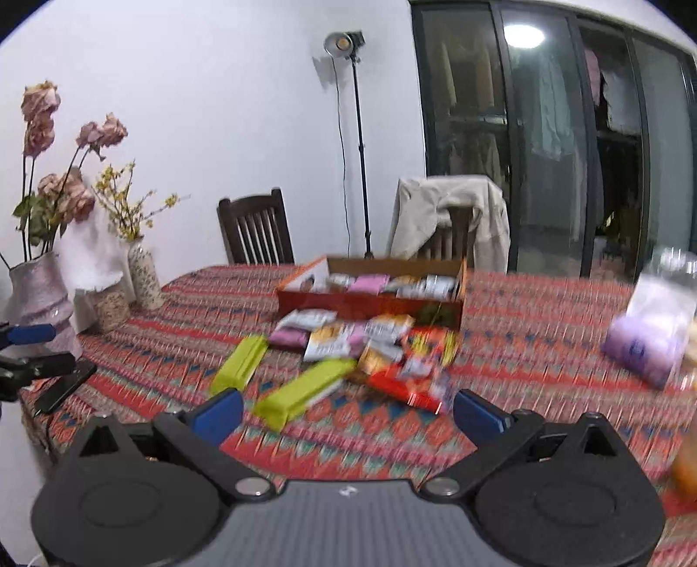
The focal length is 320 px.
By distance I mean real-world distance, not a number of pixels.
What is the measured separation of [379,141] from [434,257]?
2.960 feet

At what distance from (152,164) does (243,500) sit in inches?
41.05

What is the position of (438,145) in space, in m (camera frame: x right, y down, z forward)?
(0.607, -1.156, 1.940)

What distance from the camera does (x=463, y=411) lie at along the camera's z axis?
116 millimetres

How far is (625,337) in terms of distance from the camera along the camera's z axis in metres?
0.347

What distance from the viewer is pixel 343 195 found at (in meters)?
1.941

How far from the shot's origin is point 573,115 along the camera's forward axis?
62.01 inches

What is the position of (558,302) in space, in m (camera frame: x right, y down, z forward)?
(0.432, -0.027, 0.573)

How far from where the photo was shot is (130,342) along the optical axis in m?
0.556

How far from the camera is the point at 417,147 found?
5.925 ft

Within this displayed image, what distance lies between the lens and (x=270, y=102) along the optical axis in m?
1.239

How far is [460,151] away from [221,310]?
6.451ft

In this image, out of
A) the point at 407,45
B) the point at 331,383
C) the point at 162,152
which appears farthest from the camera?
the point at 407,45

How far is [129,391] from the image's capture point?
406 mm

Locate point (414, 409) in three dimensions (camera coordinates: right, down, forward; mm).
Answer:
(73, 108, 354)

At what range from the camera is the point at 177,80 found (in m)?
0.756

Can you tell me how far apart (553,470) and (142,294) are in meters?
0.851

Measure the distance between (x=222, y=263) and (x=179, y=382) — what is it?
0.791m

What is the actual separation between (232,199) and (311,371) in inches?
38.39

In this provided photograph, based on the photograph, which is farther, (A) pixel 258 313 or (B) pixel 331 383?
(A) pixel 258 313

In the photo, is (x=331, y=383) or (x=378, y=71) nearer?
(x=331, y=383)

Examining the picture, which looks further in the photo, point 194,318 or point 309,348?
point 194,318

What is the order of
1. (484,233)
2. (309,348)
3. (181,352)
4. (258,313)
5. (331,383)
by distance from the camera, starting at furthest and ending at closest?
(484,233), (258,313), (181,352), (309,348), (331,383)
